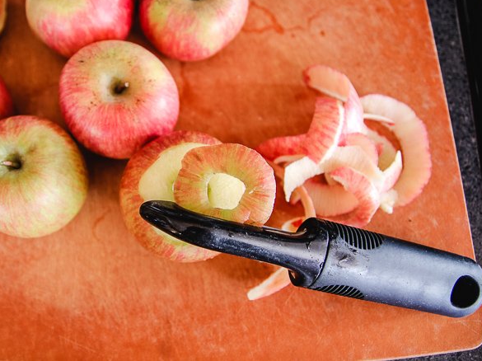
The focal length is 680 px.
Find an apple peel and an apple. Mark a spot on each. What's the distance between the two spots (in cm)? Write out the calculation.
Apple peel: pixel (407, 142), depth ≈ 43.7 cm
Apple: pixel (159, 187), depth ≈ 38.3 cm
Gap across the image ≈ 15.9 cm
Depth gap = 43.7 - 38.3 = 5.4 cm
Total distance = sqrt(gap across the image^2 + depth gap^2) = sqrt(15.9^2 + 5.4^2) = 16.8 cm
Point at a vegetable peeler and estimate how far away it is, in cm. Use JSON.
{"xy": [339, 260], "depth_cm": 35.8}
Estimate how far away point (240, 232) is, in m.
0.337
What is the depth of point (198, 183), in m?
0.359
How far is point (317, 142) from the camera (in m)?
0.409
